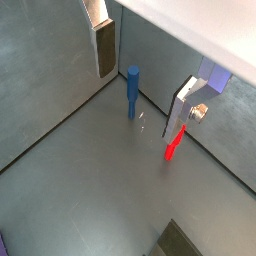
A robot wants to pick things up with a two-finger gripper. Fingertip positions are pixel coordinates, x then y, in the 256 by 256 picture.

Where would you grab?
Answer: [[121, 85], [143, 87]]

